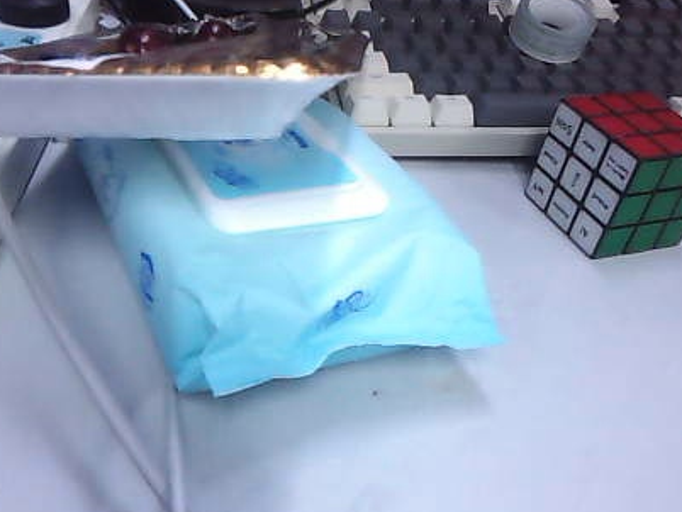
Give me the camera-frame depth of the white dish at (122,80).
20.1 cm
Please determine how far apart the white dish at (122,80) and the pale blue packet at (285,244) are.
8.2 cm
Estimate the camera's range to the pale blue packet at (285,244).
25.9 cm
